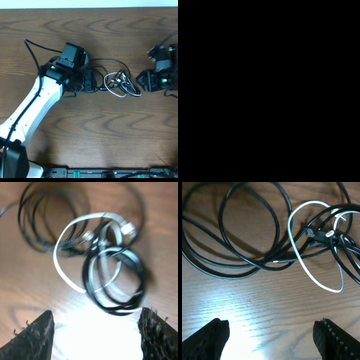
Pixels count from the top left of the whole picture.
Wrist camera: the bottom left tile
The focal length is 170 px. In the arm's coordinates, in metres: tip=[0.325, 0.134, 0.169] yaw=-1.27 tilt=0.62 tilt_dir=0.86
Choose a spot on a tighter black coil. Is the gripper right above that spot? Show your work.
Tighter black coil: at (137, 275)
Where the gripper would land: (134, 296)
Gap right in the image ≈ 0.005 m
Gap up in the image ≈ 0.031 m
Image right, in the arm's axes = (cos(yaw), sin(yaw)) = (cos(-1.27), sin(-1.27)) = (0.296, -0.955)
Image up, in the arm's axes = (-sin(yaw), cos(yaw)) = (0.955, 0.296)
Move = gap right × image right + gap up × image up = 0.005 × (0.296, -0.955) + 0.031 × (0.955, 0.296) = (0.031, 0.004) m
Target = tip + move = (0.325, 0.134) + (0.031, 0.004) = (0.356, 0.138) m
Distance to move = √(0.031² + 0.004²) = 0.031 m
Lined up (within 0.02 m)? 0.031 ≥ 0.02, so no
